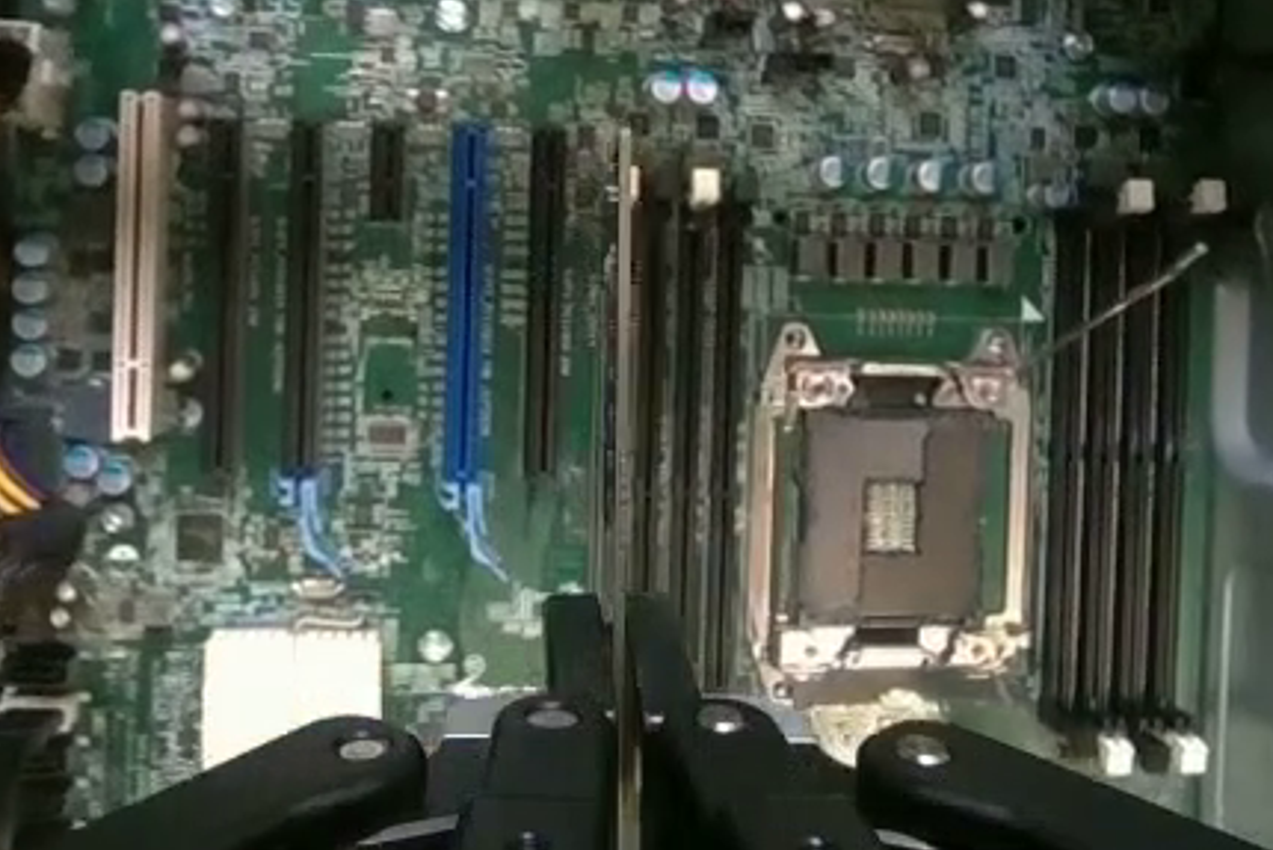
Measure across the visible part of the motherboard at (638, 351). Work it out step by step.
Real size ~ 27.9 cm
Edges: (3, 387), (1055, 328)
Size in the image = sqrt((1055 - 3)**2 + (387 - 328)**2) = 1054 px
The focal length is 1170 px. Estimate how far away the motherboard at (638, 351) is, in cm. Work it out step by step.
Depth = focal length * real size / size in the image = 1170 * 27.9 / 1054 = 31.0 cm
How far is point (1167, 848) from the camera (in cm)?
8.5
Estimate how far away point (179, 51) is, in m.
0.299
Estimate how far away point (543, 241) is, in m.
0.303
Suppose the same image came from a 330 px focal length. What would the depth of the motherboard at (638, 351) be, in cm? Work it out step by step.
Depth = focal length * real size / size in the image = 330 * 27.9 / 1054 = 8.7 cm
